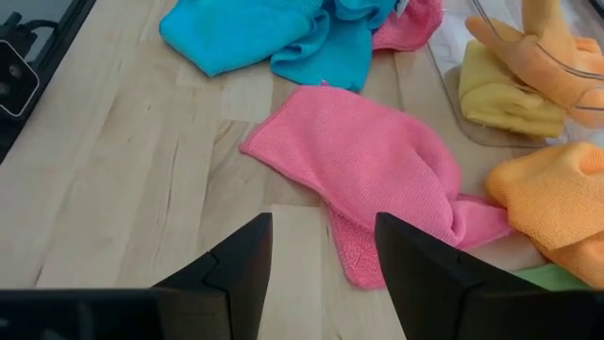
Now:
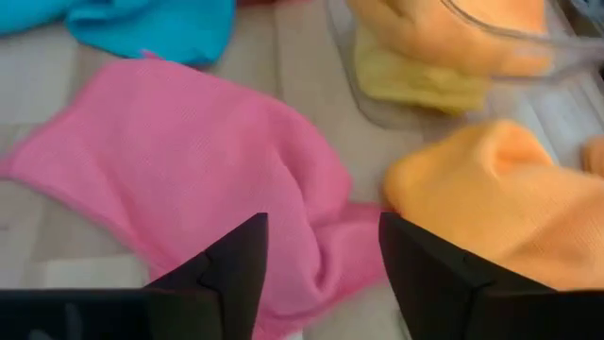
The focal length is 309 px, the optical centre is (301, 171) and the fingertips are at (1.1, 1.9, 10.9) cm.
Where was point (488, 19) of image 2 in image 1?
[573, 66]
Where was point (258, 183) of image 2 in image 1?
[406, 168]
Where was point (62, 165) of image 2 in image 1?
[276, 147]
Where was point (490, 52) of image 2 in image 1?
[575, 89]
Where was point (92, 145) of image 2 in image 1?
[294, 137]
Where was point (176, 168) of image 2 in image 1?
[351, 154]
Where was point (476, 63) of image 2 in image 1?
[562, 97]
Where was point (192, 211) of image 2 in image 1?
[364, 181]
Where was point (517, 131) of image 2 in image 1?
[595, 151]
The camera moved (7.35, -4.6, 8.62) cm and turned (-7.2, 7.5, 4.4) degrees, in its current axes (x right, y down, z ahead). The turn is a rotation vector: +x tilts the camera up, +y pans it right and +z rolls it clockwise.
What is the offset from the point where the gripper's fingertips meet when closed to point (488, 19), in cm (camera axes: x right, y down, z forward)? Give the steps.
Same point in image 1: (573, 66)
Lens distortion: small, but the point shifts too little to triangulate reliably
Depth by eye ≈ 19.9 cm
Right of the camera ≈ 12.3 cm
Down from the camera ≈ -9.9 cm
Offset = (right, down, depth) - fingertips = (12.3, -9.9, 19.9) - (1.1, 1.9, 10.9) = (11.2, -11.8, 9.0) cm
Between the fingers? no
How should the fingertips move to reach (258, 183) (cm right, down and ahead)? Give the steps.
Same point in image 1: (406, 168)
Lens distortion: small
Without the rotation = (406, 168) rotated by (7.2, -7.5, -4.4) degrees = (361, 123)
Disparity in x = 361 - 258 = 103 px
Pixels from centre = 361 - 301 = 60 px
Depth = (focal length × move right - pixels from centre × move ahead) / disparity = (309 × 7.35 - 60 × 8.62) / 103 = (2271.15 - 517.2) / 103 = 1753.95 / 103 = 17.0 cm
Right of the camera = (x - centre x) × depth / focal length = (258 - 301) × 17.0 / 309 = -2.4 cm
Down from the camera = (y - centre y) × depth / focal length = (183 - 171) × 17.0 / 309 = 0.7 cm
Offset = (right, down, depth) - fingertips = (-2.4, 0.7, 17.0) - (1.1, 1.9, 10.9) = (-3.5, -1.2, 6.1) cm
Between the fingers? no
